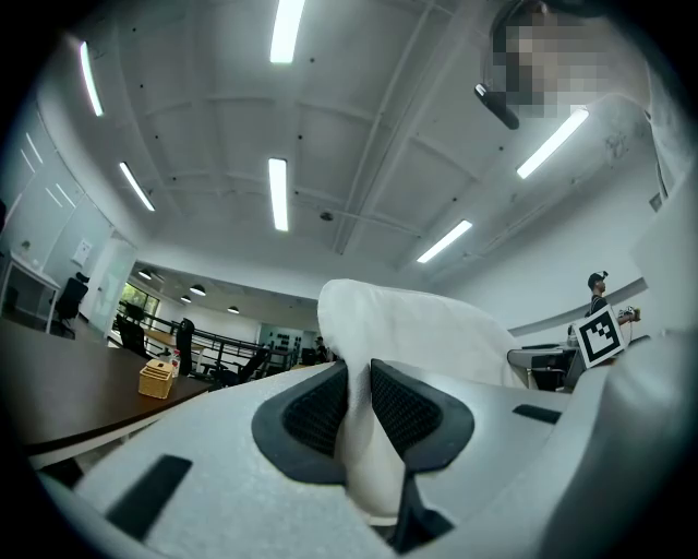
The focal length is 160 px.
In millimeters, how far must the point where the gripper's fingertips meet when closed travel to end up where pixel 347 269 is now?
3751

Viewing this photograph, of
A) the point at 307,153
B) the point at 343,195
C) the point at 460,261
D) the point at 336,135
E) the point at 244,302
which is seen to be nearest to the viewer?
the point at 336,135

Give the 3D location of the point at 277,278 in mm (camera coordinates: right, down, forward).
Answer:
(-1618, -26, 3287)

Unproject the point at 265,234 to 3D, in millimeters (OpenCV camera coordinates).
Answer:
(-2111, -1093, 3572)

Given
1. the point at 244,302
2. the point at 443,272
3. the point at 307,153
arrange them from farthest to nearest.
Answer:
the point at 244,302, the point at 443,272, the point at 307,153

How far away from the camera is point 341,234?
3.482 meters

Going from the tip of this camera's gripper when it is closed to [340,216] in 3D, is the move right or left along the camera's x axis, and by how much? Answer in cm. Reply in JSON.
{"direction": "left", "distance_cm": 27.8}

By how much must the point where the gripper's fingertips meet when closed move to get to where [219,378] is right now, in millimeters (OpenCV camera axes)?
(-2026, 1419, 1739)

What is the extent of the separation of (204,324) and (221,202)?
3.835 meters

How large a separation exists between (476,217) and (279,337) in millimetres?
5798

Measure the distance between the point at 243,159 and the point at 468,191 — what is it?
3.803 metres

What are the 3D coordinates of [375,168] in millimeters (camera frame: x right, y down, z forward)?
(302, -1597, 2093)

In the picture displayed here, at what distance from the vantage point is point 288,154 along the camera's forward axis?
6.968 ft

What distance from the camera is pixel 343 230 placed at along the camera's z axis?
339.7cm

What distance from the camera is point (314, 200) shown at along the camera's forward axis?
2876 mm

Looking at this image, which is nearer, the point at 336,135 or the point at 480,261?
the point at 336,135

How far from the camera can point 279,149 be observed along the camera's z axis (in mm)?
2045

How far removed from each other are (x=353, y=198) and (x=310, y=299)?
7.160 ft

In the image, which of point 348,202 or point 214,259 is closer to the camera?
point 348,202

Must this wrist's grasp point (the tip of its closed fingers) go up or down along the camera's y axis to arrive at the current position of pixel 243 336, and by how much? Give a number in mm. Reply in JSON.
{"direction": "down", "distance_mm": 1704}

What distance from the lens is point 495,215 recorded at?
2288 millimetres

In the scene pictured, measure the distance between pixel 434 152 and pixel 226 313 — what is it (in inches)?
256.28

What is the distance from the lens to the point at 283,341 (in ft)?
15.469

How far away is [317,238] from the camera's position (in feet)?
12.413

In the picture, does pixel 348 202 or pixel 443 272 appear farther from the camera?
pixel 443 272

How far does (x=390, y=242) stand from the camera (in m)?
3.607

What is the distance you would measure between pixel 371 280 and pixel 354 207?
1724 mm
